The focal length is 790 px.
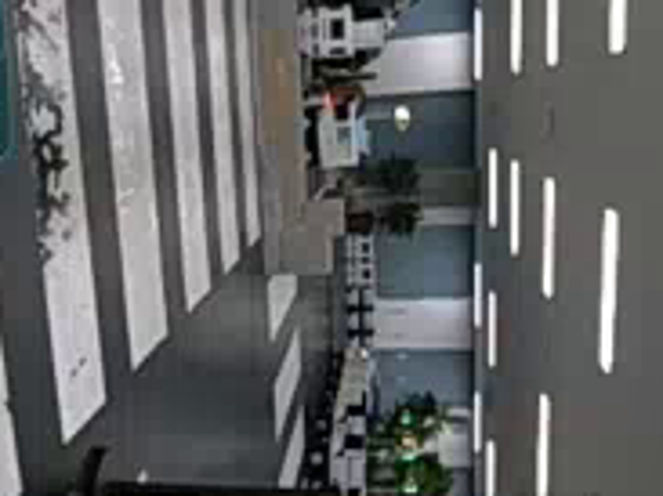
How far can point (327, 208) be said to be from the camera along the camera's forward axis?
832.2 centimetres

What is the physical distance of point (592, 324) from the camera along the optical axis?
22.790ft

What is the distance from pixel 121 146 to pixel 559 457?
627.5 centimetres

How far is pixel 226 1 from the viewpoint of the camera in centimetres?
538.1

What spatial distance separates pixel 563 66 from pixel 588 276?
212.4 cm

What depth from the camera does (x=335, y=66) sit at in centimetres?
1015.7

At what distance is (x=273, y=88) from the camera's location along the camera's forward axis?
7053mm

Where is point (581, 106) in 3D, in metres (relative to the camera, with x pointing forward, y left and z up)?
(7.313, -2.077, 1.201)

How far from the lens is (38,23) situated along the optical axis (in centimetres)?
240.2

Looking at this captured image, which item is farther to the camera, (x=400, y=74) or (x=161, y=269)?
(x=400, y=74)

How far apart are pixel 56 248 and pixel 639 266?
432.5 centimetres

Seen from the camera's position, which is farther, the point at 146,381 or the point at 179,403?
the point at 179,403

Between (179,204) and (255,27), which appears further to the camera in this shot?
(255,27)

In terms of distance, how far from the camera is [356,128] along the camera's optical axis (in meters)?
9.387

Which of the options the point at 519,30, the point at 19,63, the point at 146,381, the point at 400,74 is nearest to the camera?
the point at 19,63

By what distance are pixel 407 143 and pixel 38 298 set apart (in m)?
11.656

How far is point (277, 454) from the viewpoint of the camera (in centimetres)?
709.9

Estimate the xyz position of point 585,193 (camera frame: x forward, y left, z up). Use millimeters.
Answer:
(7137, -2066, 445)

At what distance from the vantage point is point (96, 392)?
278.5cm

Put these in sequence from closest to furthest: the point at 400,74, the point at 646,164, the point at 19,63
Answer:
1. the point at 19,63
2. the point at 646,164
3. the point at 400,74

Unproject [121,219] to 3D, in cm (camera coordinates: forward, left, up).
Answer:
(312.2, 85.6, 12.1)

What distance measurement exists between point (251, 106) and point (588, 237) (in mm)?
3018

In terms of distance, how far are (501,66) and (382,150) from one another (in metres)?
2.693
